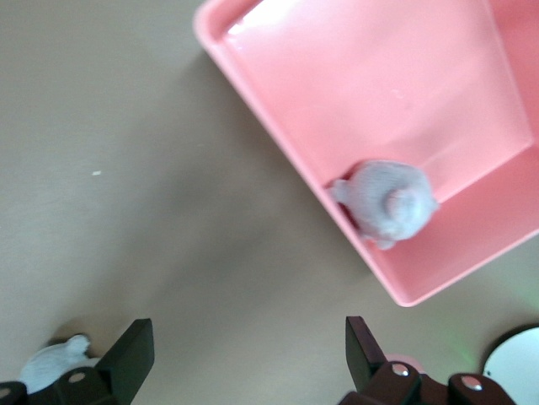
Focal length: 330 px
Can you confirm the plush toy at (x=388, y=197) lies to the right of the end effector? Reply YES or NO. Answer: YES
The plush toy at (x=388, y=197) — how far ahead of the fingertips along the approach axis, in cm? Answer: approx. 15.3 cm
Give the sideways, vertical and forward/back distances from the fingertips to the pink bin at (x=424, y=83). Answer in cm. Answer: 16.9 cm right, then 16.2 cm up, then 18.7 cm forward
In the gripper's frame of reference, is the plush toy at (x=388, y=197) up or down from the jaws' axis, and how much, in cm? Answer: 4.8 cm up
